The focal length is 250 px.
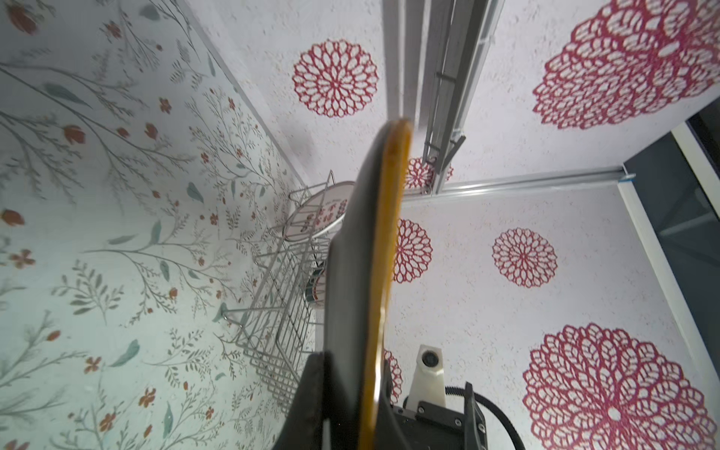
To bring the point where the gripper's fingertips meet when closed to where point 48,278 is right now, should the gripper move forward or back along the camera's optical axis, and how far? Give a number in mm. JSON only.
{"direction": "forward", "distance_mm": 89}

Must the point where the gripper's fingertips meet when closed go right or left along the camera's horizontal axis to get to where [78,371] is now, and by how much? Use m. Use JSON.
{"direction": "left", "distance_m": 0.203}

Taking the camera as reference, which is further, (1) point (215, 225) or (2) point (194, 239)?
(1) point (215, 225)

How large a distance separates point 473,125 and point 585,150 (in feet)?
1.181

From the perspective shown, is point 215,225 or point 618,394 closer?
point 215,225

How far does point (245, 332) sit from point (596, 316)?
89.1 cm

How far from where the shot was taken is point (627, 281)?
688 millimetres

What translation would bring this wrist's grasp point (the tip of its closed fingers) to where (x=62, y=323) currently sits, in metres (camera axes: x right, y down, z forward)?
(-0.207, 0.020, 0.096)

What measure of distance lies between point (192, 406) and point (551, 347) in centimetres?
84.4

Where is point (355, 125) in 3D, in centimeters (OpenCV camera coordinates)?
(3.9, -22.2, 60.9)

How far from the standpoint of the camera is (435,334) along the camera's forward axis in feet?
2.457

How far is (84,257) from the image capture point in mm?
206

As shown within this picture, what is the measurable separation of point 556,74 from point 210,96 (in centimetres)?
62.1

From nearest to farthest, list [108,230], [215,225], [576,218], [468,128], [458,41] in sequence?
[108,230]
[458,41]
[215,225]
[468,128]
[576,218]

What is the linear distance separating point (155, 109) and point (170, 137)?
0.099ft

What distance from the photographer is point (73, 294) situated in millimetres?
197

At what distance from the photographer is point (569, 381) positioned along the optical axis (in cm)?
64.7

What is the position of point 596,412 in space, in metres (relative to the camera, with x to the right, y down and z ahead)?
(0.634, 0.432, 0.618)

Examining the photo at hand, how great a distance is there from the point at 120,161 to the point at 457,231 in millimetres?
847

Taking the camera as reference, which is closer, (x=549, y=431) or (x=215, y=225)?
(x=215, y=225)

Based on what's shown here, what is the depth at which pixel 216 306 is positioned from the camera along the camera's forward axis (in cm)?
35.3

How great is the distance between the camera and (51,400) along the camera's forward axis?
0.591 ft

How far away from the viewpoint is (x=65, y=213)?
196mm

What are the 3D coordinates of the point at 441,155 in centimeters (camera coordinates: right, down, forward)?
(20.2, -12.6, 49.6)

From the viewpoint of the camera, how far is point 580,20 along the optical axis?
394 millimetres

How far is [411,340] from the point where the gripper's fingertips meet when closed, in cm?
75.4

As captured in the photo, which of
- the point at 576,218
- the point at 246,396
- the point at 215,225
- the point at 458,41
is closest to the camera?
the point at 458,41
